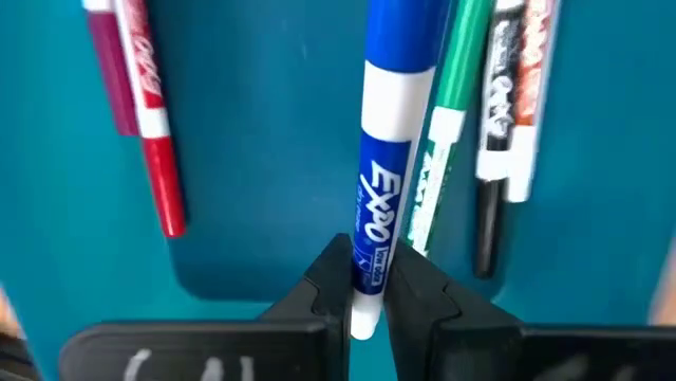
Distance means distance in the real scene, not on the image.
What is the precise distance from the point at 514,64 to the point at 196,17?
124 mm

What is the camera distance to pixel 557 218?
0.149 m

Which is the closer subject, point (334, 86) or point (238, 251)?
point (334, 86)

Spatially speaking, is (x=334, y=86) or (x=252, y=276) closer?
(x=334, y=86)

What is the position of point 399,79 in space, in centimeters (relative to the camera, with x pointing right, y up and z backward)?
(0.8, 1.5, -4.6)

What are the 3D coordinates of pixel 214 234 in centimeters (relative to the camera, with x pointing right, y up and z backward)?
(-6.2, -2.0, -16.8)

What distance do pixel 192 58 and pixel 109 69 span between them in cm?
3.2

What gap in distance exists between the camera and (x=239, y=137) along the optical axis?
0.151 m

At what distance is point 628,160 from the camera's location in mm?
138

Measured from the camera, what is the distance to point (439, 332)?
6.1 cm

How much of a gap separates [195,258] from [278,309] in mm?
129

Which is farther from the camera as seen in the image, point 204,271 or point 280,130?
point 204,271

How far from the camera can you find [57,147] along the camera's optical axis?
15.2cm

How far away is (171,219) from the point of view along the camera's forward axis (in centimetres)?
15.6

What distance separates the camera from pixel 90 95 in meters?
0.149

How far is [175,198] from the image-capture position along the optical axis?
0.155 m

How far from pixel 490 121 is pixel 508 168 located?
0.021 meters

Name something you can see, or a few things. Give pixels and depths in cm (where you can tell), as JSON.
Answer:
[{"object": "blue-and-white marker", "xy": [382, 159]}, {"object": "red marker", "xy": [148, 126], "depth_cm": 13.9}]
